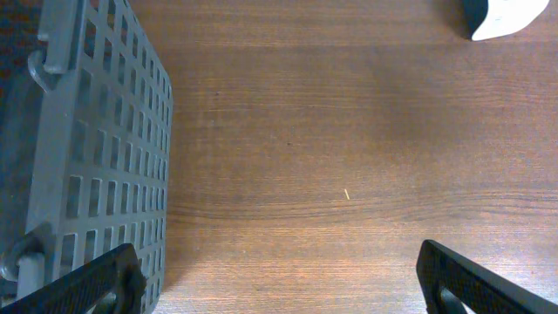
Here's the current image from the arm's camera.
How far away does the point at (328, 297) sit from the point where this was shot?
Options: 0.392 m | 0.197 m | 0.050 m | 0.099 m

0.392 m

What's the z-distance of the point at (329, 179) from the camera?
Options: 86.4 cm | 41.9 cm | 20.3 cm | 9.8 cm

41.9 cm

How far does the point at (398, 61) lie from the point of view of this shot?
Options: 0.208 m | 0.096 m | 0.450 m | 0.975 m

0.450 m

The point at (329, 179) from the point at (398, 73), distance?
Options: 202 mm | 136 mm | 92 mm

202 mm

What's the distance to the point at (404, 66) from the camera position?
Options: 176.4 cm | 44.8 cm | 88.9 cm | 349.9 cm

44.8 cm

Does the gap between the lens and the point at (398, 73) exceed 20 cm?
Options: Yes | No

Yes

